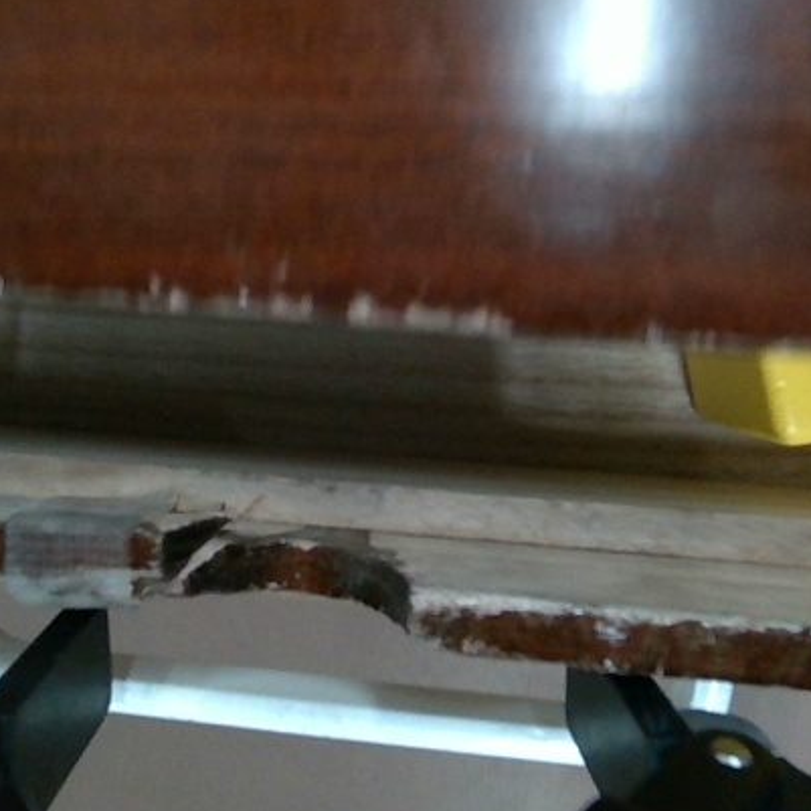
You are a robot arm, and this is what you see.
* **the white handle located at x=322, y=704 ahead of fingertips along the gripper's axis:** 2 centimetres
